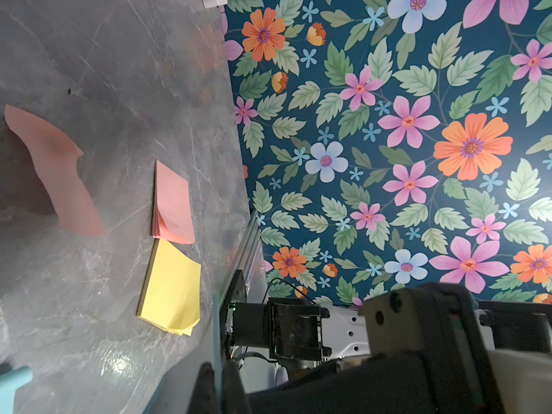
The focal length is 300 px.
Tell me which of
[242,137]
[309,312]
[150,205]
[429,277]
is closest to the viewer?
[150,205]

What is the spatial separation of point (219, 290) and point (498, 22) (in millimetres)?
643

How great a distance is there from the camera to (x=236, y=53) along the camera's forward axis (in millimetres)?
635

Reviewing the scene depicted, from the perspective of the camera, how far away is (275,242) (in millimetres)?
818

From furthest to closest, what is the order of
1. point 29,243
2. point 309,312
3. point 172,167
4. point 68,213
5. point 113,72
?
point 309,312 → point 172,167 → point 113,72 → point 68,213 → point 29,243

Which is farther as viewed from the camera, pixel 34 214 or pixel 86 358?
pixel 86 358

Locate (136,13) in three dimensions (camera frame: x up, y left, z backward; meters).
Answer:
(0.177, 0.136, -0.273)

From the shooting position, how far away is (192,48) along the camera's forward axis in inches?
16.12

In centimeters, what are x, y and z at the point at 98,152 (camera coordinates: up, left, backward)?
(3.9, 13.7, -21.1)

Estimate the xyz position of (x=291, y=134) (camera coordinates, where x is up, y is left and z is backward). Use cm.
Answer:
(15.4, -2.9, -70.0)

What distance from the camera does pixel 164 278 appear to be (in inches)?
11.34

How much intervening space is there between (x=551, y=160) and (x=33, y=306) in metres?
0.859

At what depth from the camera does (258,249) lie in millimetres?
759

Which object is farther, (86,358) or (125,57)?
(125,57)

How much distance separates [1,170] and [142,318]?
6.50 inches

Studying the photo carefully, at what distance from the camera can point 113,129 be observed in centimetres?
23.1

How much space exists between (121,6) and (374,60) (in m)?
0.511

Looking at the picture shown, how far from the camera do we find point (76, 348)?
0.182 meters

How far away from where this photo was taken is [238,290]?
538 mm

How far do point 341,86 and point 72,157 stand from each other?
57.5cm

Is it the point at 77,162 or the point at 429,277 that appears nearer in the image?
the point at 77,162

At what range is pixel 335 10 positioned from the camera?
598 mm

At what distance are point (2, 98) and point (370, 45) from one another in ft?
2.052
